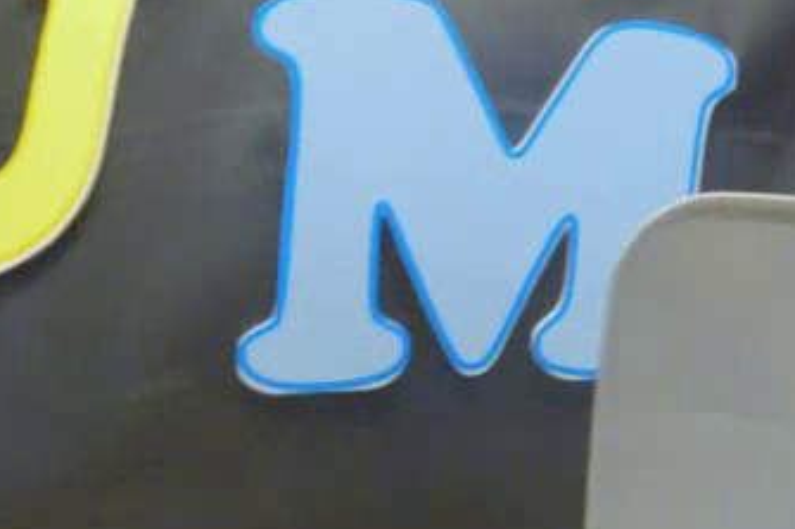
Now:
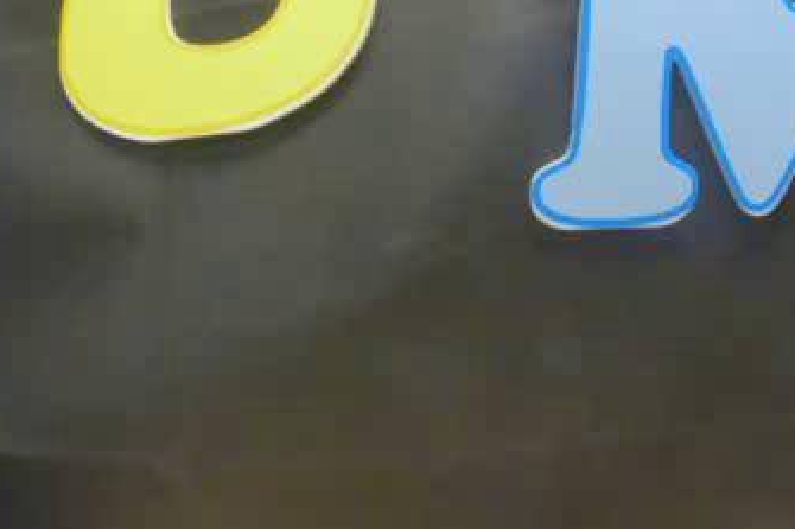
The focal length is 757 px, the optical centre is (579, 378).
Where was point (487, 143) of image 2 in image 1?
[208, 298]
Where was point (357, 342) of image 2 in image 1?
[82, 492]
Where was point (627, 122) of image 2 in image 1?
[333, 282]
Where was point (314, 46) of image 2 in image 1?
[42, 195]
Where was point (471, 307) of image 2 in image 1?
[184, 461]
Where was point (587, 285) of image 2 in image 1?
[295, 440]
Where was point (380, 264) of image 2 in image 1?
[100, 416]
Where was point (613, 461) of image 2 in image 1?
out of view
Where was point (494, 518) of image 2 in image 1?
out of view
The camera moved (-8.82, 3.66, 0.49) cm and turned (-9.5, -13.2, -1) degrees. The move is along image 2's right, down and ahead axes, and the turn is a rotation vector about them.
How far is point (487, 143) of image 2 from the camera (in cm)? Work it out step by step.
Same point in image 1: (208, 298)
Lens distortion: too large to triangulate
Estimated depth ≈ 52.4 cm
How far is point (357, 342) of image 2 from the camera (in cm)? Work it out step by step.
Same point in image 1: (82, 492)
Lens distortion: too large to triangulate
Estimated depth ≈ 55.6 cm
